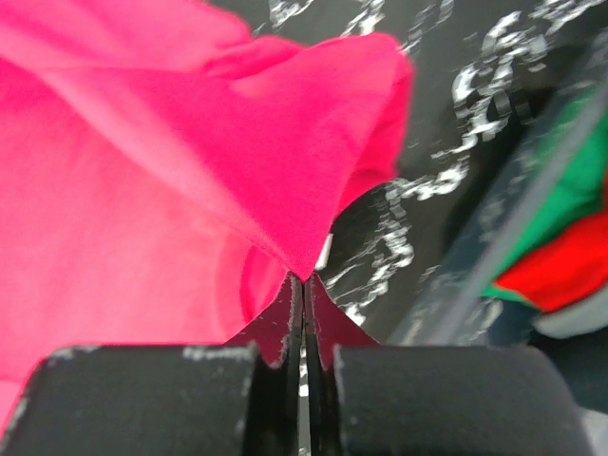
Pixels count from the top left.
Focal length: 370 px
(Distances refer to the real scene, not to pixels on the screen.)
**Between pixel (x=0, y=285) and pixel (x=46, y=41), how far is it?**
167mm

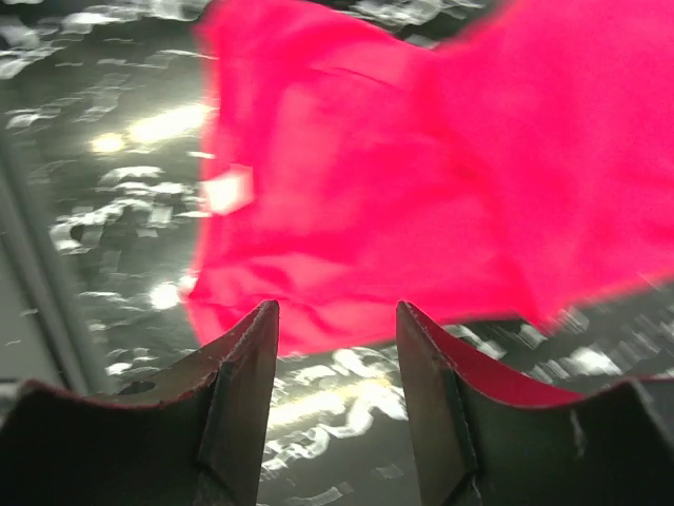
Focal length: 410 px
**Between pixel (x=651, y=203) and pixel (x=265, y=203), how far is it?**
265mm

